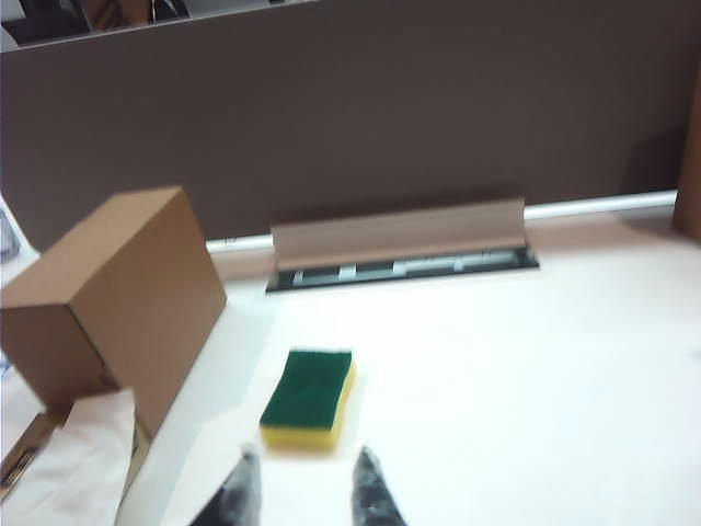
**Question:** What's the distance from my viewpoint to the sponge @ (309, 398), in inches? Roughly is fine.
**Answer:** Approximately 19 inches.

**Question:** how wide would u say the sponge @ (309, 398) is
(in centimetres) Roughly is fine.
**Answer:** Close to 7 centimetres.

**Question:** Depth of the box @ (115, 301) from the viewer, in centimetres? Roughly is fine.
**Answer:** 46 centimetres.

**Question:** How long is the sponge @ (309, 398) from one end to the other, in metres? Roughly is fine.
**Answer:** around 0.10 metres

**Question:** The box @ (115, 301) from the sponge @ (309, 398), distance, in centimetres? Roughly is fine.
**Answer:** Roughly 20 centimetres.

